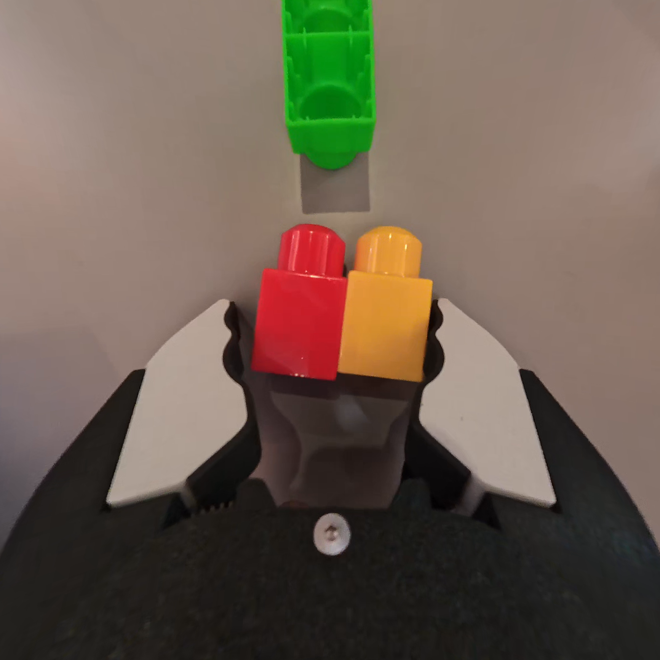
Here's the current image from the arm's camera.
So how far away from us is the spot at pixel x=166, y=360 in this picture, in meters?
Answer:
~0.091 meters
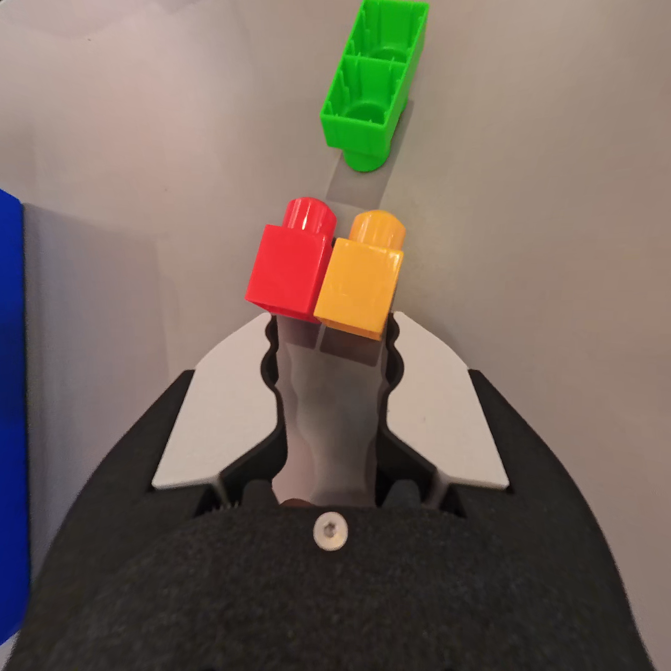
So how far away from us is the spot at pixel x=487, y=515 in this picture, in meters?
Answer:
~0.055 meters
